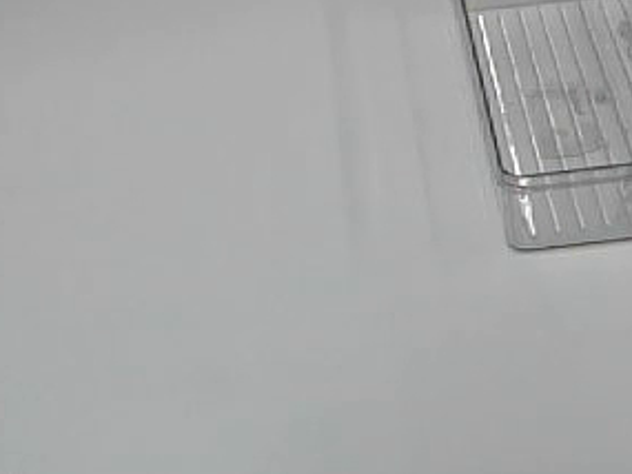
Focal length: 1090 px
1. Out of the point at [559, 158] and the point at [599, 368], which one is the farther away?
the point at [559, 158]
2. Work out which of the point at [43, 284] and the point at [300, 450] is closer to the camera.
the point at [300, 450]
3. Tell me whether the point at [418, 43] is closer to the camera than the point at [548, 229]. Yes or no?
no
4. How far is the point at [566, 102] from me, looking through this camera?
around 53 centimetres
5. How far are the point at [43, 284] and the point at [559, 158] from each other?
around 24 centimetres
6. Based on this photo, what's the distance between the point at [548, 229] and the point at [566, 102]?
around 10 centimetres
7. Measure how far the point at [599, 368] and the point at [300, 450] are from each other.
around 12 centimetres
